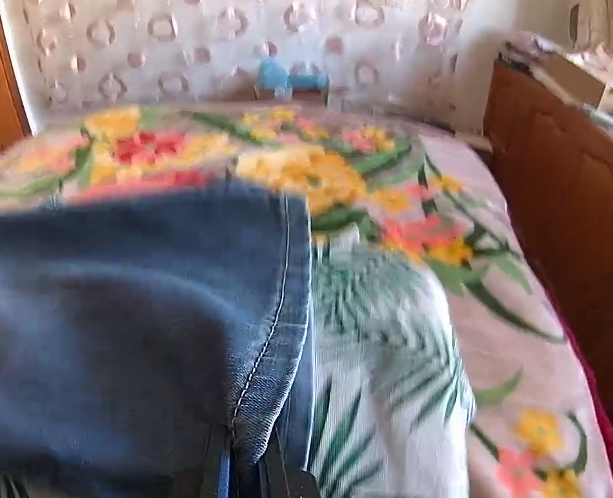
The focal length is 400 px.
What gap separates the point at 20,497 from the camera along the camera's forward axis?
13.8 centimetres

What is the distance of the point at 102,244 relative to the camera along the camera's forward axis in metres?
0.250

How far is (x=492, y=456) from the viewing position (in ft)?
1.366

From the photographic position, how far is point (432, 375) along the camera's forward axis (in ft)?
0.718

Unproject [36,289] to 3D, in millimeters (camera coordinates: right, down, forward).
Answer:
(-172, 19, 215)

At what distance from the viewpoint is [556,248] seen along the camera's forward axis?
1246 mm

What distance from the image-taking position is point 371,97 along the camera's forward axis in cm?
178.1

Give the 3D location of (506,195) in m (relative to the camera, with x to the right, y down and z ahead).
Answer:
(0.891, -0.279, 1.626)

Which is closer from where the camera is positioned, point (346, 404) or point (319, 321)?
point (346, 404)

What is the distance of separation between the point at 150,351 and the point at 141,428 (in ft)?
0.140

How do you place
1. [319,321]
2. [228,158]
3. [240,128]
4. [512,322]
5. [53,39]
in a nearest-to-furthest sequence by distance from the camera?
[319,321]
[512,322]
[228,158]
[240,128]
[53,39]

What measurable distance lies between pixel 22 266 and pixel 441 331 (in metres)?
0.294

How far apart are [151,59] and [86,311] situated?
73.32 inches

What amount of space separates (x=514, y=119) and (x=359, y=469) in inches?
69.81

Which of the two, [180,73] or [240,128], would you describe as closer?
[240,128]

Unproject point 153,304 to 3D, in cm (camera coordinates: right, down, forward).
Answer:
(-8.1, 2.8, 19.9)

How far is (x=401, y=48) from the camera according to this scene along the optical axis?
5.344ft

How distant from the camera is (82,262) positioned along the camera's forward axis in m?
0.241

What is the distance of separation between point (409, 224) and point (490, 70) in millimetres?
1391

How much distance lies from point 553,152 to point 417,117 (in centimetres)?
71.5

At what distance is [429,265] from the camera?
0.708 meters

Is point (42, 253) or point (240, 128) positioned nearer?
point (42, 253)

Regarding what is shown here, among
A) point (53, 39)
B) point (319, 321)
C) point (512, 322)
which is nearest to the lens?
point (319, 321)
